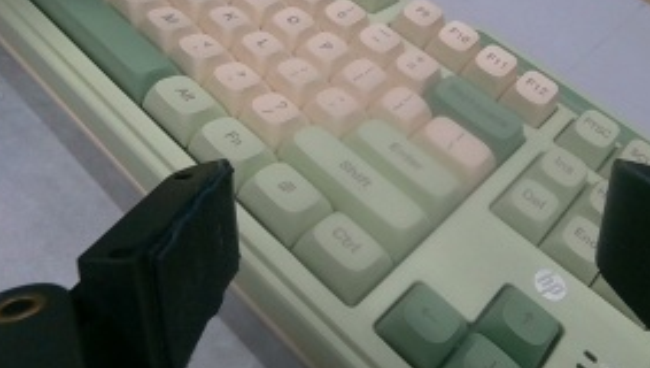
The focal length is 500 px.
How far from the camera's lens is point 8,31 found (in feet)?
0.62

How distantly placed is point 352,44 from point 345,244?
0.09 metres

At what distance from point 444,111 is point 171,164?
0.09 metres

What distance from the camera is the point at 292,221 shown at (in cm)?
13.9

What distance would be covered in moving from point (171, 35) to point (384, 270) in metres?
0.11

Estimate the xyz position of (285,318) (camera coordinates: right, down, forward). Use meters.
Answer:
(-0.010, 0.035, 0.134)

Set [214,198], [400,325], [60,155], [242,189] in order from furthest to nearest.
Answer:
[60,155], [242,189], [400,325], [214,198]

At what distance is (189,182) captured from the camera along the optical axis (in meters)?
0.09

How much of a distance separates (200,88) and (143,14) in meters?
0.04

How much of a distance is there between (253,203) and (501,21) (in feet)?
0.72

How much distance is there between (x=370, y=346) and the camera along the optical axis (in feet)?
0.41

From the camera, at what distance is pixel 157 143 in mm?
156

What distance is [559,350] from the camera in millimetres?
129

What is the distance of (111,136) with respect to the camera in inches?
6.46

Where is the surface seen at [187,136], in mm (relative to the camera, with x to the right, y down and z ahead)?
(-41, -14, 157)

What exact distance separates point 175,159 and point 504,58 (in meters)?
0.13

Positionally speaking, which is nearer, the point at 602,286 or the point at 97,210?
the point at 602,286

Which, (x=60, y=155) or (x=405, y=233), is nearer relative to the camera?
(x=405, y=233)

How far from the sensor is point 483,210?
0.15m

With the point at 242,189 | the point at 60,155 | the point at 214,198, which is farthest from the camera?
the point at 60,155

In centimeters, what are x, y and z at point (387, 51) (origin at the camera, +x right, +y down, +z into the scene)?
(2.4, -5.0, 18.7)

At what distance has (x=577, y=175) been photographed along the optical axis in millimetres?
159
